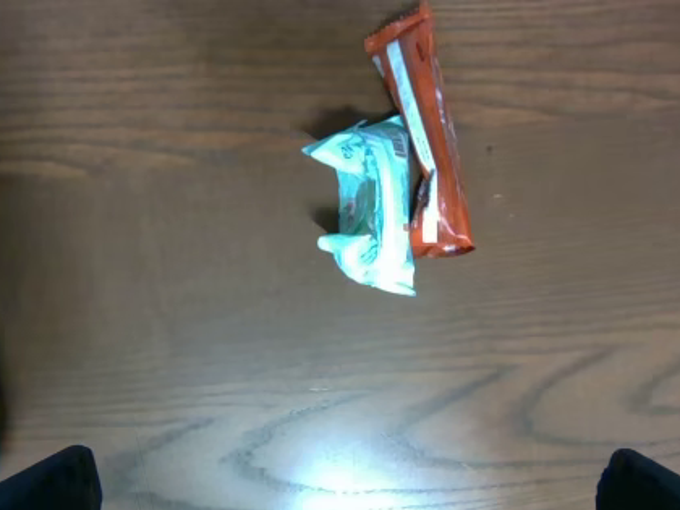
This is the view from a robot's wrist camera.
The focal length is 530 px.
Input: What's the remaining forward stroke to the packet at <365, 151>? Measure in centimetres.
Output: 27
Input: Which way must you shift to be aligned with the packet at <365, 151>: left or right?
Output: right
